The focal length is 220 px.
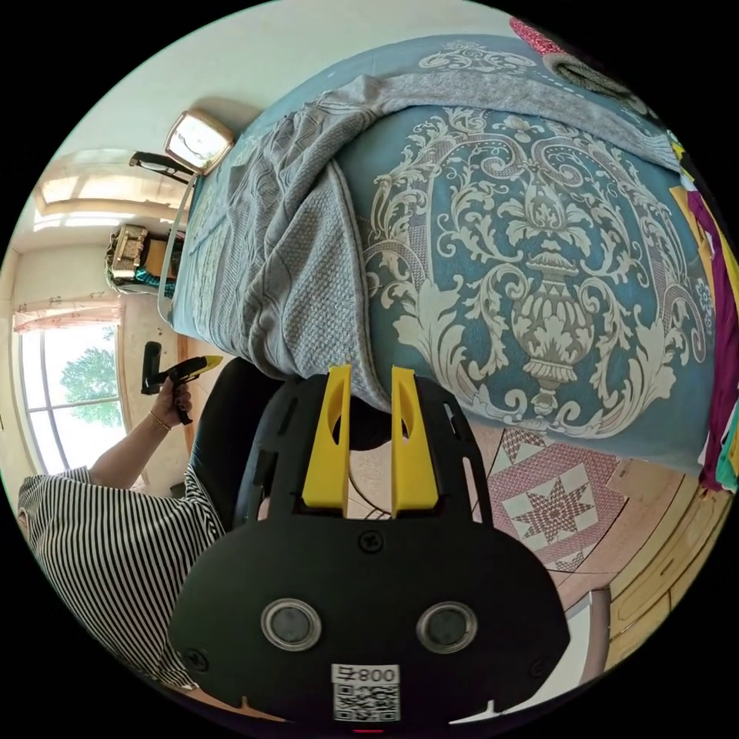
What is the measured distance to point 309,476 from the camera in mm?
64

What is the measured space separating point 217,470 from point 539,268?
0.538 meters

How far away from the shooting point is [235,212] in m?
0.361

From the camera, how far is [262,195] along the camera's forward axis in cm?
28.5

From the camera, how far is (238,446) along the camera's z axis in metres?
0.363

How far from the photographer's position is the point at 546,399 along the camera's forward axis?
0.426 ft

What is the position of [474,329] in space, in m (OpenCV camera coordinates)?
(0.080, -0.035, 0.156)

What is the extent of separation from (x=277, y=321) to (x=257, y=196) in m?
0.285

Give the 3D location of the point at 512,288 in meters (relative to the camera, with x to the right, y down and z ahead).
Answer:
(0.109, -0.067, 0.139)

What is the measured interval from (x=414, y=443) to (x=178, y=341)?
126.99 inches

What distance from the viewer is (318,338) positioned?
0.743ft

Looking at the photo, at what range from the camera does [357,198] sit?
0.206m

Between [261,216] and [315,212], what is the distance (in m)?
0.156

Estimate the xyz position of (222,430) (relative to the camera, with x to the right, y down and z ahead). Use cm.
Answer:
(-29.9, 11.1, 36.1)

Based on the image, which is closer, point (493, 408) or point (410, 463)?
point (410, 463)

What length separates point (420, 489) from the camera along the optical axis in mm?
62

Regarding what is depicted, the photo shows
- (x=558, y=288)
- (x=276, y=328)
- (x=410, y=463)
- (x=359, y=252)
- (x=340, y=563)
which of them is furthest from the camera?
(x=276, y=328)

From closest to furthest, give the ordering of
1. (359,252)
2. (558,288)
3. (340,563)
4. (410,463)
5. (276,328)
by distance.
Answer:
(340,563), (410,463), (558,288), (359,252), (276,328)

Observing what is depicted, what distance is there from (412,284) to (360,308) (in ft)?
0.177

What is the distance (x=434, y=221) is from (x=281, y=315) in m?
0.206

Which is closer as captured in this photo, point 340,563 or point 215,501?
point 340,563

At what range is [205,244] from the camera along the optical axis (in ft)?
1.657

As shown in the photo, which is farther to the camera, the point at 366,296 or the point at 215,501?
the point at 215,501
